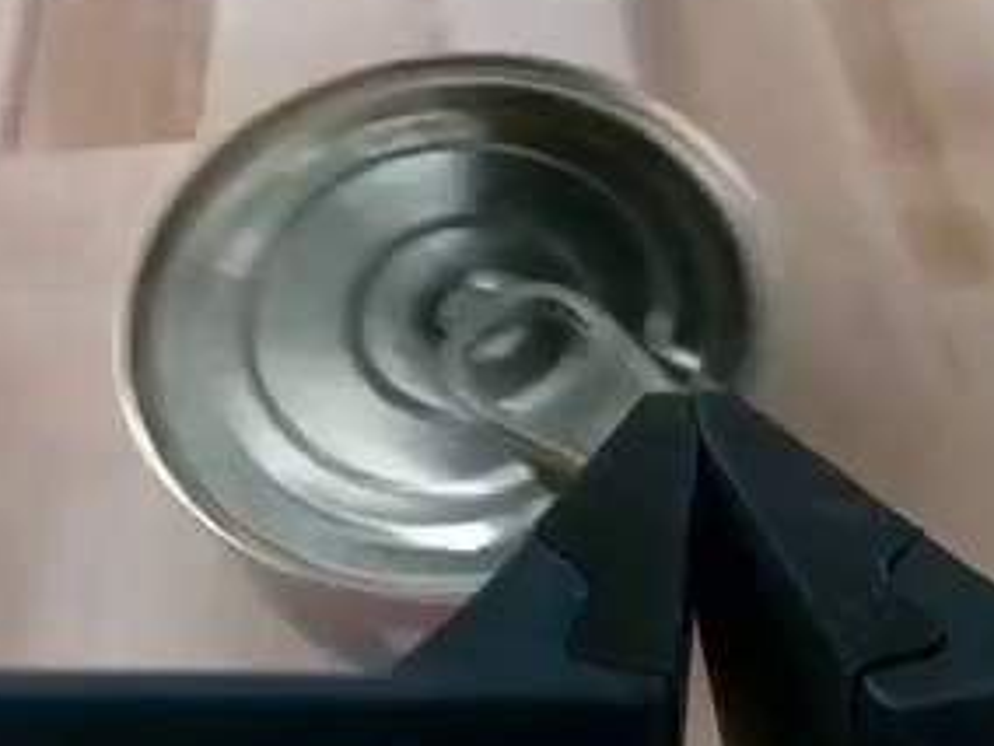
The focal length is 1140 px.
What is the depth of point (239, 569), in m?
0.168
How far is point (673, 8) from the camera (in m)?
0.246
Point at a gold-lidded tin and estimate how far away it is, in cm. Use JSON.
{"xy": [453, 169], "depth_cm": 15.9}
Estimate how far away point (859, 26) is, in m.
0.244
